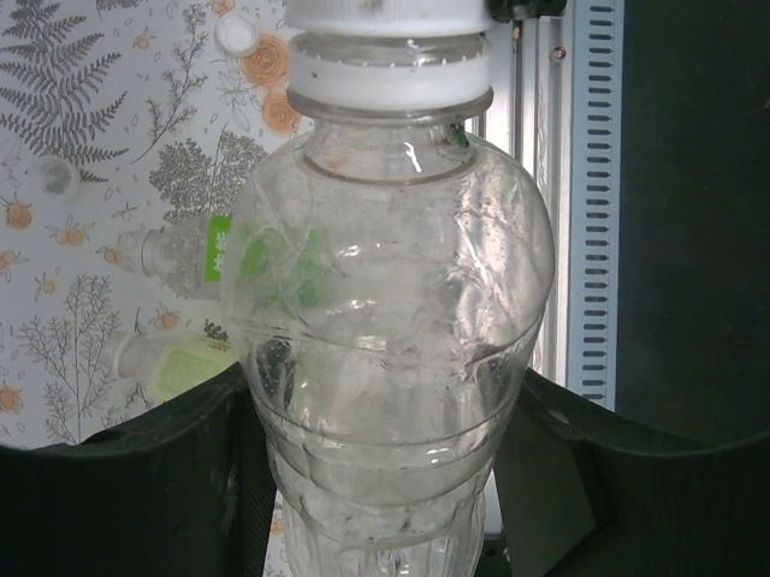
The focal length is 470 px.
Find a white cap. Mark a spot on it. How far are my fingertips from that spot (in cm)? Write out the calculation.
Where the fingertips would meet: pixel (384, 349), depth ≈ 14.9 cm
White cap: pixel (236, 27), depth ≈ 35.7 cm
Forward = object depth - fingertip depth = 35.7 - 14.9 = 20.8 cm
Right of the fingertips ≈ -11.1 cm
Down from the fingertips ≈ -21.9 cm
Total distance = √(forward² + right² + down²) = √(20.8² + (-11.1)² + (-21.9)²) = 32.2 cm
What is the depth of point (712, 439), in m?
0.380
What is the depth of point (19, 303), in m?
0.353
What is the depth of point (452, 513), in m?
0.097
